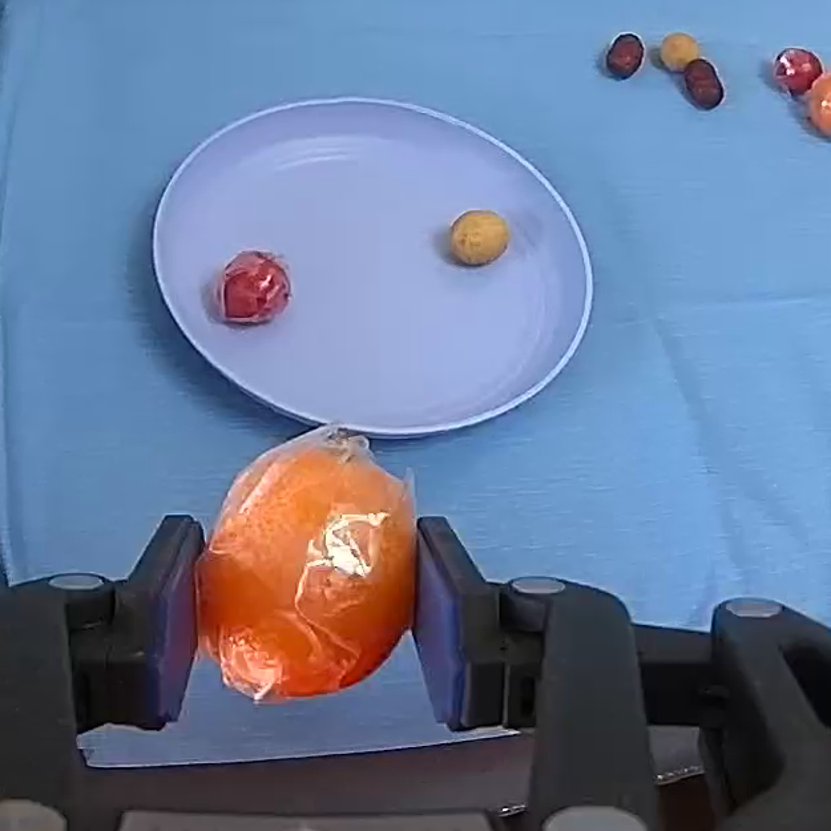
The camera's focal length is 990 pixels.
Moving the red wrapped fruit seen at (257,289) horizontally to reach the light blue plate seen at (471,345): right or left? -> Right.
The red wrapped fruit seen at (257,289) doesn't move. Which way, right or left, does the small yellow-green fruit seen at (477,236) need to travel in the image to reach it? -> Left.
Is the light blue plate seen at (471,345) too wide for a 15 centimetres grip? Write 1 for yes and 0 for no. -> 1
